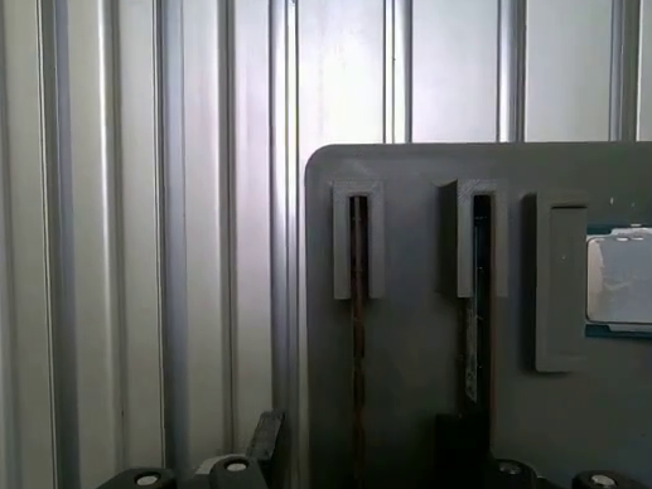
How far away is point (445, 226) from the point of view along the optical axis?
0.524 feet

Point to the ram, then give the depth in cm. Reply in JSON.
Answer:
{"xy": [357, 330], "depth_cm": 16.4}

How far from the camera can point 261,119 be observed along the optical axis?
17.3 cm

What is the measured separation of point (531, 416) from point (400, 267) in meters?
0.07

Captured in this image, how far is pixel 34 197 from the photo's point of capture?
0.17 meters

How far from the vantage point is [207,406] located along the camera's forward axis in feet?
0.57

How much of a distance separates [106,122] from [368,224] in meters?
0.10

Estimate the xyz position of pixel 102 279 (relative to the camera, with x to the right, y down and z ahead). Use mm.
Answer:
(-78, 12, 173)

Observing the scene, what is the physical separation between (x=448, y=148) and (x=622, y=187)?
0.06m

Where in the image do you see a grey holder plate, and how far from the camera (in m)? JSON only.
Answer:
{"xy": [414, 382], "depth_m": 0.167}

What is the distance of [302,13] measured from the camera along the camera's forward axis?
0.17m

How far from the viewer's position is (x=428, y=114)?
0.565 feet

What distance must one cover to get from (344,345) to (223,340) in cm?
4.2

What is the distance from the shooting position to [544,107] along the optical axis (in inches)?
6.78

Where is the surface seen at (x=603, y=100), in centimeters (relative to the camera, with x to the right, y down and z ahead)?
(9.5, -4.9, 17.2)

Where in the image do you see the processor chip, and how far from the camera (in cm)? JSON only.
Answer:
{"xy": [640, 281], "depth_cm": 15.7}

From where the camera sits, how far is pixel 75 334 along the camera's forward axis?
0.567 feet
